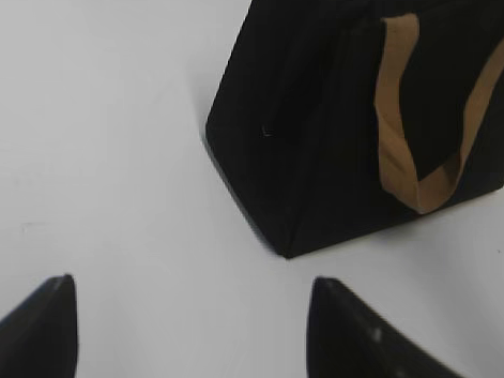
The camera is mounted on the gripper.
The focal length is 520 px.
Horizontal alignment with the tan strap handle at <425, 195> requires moving which way, left or right?
The answer is right.
What would it take, sideways and vertically, for the arm to point at the black bag at <347, 47> (cm)?
Move 8.7 cm to the right and 3.6 cm up to align with the black bag at <347, 47>.
How much approach distance remains between the fingertips and the black bag at <347, 47> (cm)?
About 20.0 cm along the axis.
How far in front of the end effector tip, along its axis, is the tan strap handle at <425, 195> (cm)?
Still 25.1 cm.
